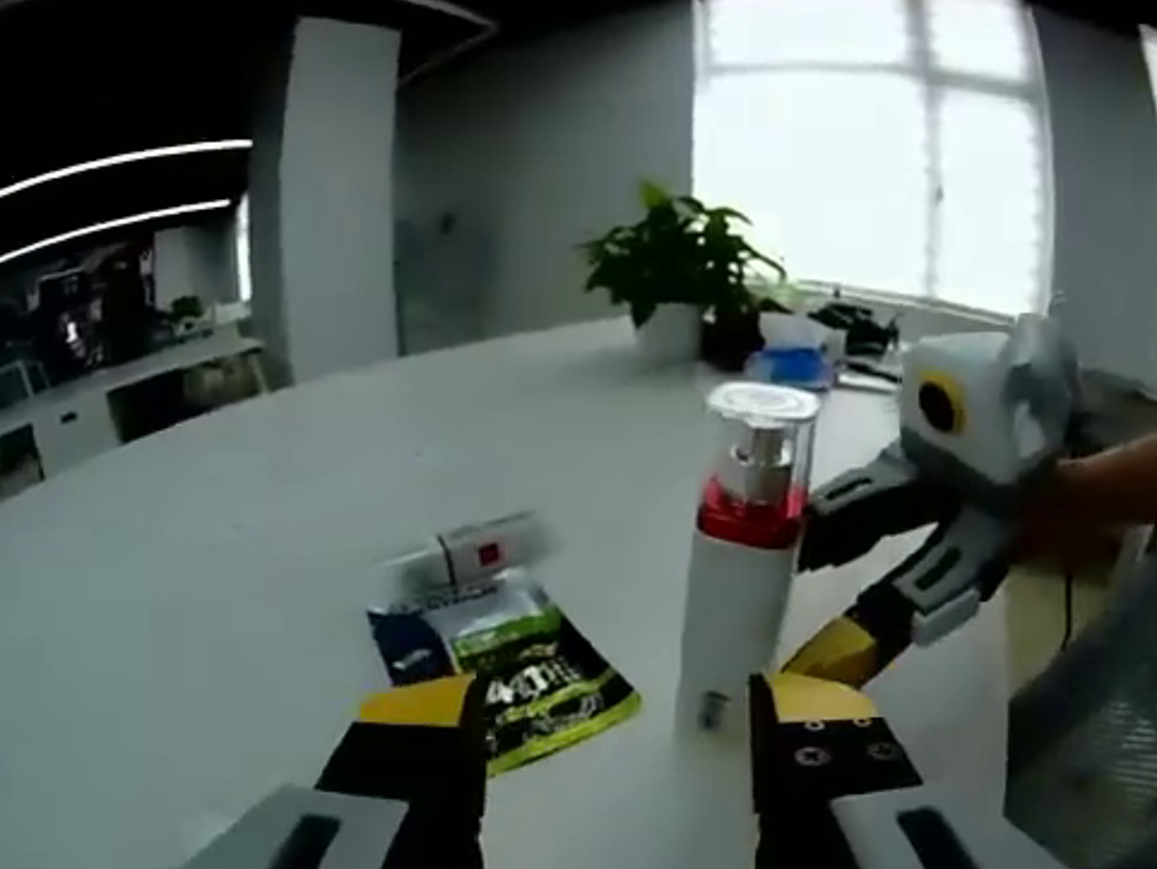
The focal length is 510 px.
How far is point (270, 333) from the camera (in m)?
2.255
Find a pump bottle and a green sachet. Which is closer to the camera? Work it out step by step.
Pump bottle: pixel (742, 569), depth ≈ 17.1 cm
Green sachet: pixel (544, 687), depth ≈ 25.1 cm
Depths: 17.1 < 25.1
Closer to the camera: pump bottle
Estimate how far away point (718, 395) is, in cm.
17.1
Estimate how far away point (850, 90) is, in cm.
165.8
